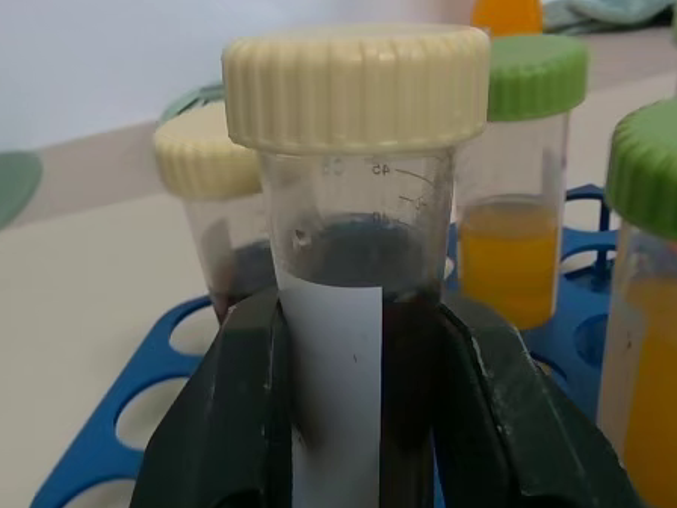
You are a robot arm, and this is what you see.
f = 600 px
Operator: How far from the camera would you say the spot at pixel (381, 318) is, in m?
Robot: about 0.075 m
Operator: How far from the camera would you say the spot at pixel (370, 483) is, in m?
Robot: about 0.085 m
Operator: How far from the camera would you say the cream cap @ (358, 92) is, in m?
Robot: about 0.063 m
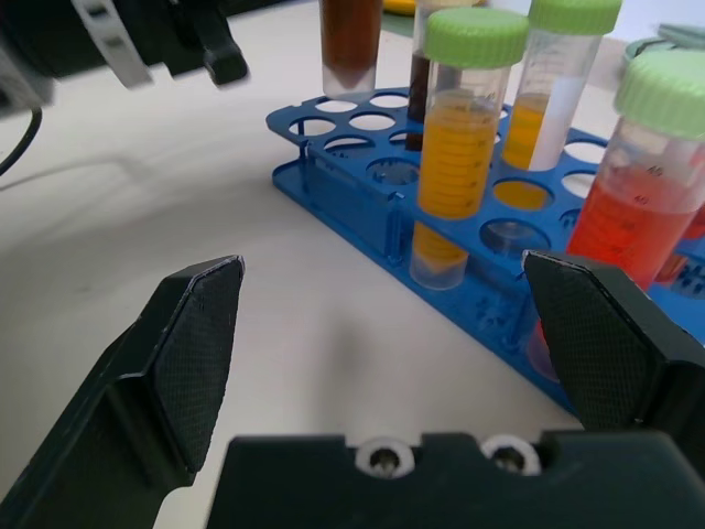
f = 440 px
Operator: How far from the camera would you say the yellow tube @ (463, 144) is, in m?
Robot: about 0.164 m
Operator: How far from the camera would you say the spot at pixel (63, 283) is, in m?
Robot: about 0.214 m
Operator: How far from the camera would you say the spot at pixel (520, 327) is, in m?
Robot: about 0.177 m
